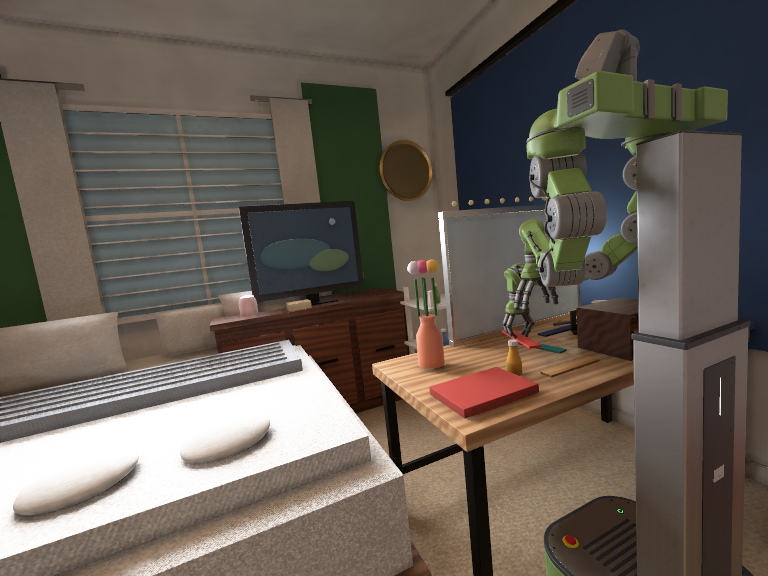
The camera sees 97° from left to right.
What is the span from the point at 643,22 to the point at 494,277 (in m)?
1.485

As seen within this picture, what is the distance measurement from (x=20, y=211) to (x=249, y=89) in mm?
1872

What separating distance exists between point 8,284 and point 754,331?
14.154 ft

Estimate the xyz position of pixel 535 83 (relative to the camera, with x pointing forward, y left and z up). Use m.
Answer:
(2.331, -1.040, 1.404)

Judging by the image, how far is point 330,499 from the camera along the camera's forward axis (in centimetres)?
101.5

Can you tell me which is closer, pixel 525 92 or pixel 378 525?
pixel 378 525

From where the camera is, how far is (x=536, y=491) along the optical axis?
66.22 inches

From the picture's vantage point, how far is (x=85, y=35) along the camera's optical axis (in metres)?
2.448

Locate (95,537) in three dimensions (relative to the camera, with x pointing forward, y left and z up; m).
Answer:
(0.882, 0.749, -0.648)

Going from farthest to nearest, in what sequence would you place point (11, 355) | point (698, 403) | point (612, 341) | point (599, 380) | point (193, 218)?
point (193, 218)
point (11, 355)
point (612, 341)
point (599, 380)
point (698, 403)

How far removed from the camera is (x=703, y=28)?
4.965ft

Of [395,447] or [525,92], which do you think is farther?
[525,92]

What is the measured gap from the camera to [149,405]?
5.291 ft

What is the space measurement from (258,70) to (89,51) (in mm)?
1161

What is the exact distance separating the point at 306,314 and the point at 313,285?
27.6 centimetres

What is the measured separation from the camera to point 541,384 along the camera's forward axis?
3.857ft

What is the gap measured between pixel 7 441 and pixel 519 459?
2.422 metres

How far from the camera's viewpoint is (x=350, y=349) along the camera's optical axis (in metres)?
2.585

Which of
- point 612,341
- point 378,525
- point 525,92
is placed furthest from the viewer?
point 525,92

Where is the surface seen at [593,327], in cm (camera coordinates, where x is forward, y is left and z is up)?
(140.7, -86.8, -16.4)

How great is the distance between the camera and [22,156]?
2266mm

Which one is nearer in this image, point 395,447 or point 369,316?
point 395,447

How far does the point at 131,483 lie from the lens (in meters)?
1.048
